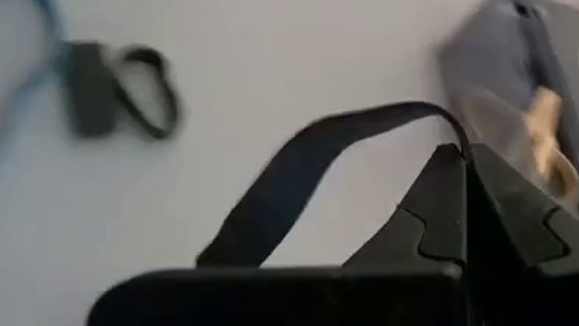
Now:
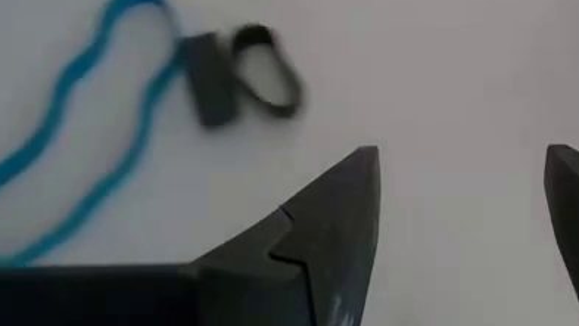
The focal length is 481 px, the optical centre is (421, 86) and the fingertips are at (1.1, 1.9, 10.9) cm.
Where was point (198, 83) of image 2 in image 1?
[78, 91]
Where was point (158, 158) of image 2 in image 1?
[19, 157]
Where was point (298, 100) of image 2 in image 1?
[175, 125]
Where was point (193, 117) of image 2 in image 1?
[64, 123]
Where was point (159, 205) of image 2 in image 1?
[17, 207]
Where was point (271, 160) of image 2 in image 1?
[142, 176]
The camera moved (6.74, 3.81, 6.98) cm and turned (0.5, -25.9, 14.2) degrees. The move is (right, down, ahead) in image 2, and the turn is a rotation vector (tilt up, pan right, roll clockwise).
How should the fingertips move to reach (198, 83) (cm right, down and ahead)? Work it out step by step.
Same point in image 1: (78, 91)
Lens distortion: small
Without the rotation = (78, 91) rotated by (-0.5, 25.9, -14.2) degrees = (347, 139)
Parallax in x = 347 − 198 = 149 px
Pixels from centre = 347 − 421 = -74 px
Depth = (focal length × move right − pixels from centre × move ahead) / parallax = (481 × 6.74 − (-74) × 6.98) / 149 = (3241.94 − (-516.52)) / 149 = 3758.46 / 149 = 25.2 cm
Right of the camera = (x − centre x) × depth / focal length = (198 − 421) × 25.2 / 481 = -11.7 cm
Down from the camera = (y − centre y) × depth / focal length = (83 − 86) × 25.2 / 481 = -0.2 cm
Offset = (right, down, depth) − fingertips = (-11.7, -0.2, 25.2) − (1.1, 1.9, 10.9) = (-12.8, -2.1, 14.3) cm
Between the fingers? no
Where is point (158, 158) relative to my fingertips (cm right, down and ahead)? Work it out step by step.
Same point in image 1: (19, 157)
Lens distortion: small
Without the rotation = (19, 157) rotated by (-0.5, 25.9, -14.2) degrees = (321, 200)
Parallax in x = 321 − 158 = 163 px
Pixels from centre = 321 − 421 = -100 px
Depth = (focal length × move right − pixels from centre × move ahead) / parallax = (481 × 6.74 − (-100) × 6.98) / 163 = (3241.94 − (-698)) / 163 = 3939.94 / 163 = 24.2 cm
Right of the camera ≈ -13.4 cm
Down from the camera ≈ 3.7 cm
Offset = (right, down, depth) − fingertips = (-13.4, 3.7, 24.2) − (1.1, 1.9, 10.9) = (-14.5, 1.8, 13.3) cm
Between the fingers? no
